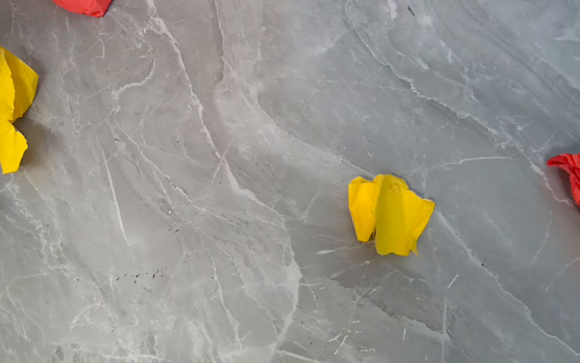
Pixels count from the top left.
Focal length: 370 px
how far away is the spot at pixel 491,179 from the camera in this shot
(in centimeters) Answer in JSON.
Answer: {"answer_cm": 26.9}
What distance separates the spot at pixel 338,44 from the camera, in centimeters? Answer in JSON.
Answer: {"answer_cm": 30.8}
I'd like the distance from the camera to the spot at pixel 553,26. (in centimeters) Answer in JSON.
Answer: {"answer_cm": 33.2}
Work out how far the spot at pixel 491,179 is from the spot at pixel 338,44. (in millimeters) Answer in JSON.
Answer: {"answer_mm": 153}
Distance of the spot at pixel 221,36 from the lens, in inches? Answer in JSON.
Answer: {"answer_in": 11.9}
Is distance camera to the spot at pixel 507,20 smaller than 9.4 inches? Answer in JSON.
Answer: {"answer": false}
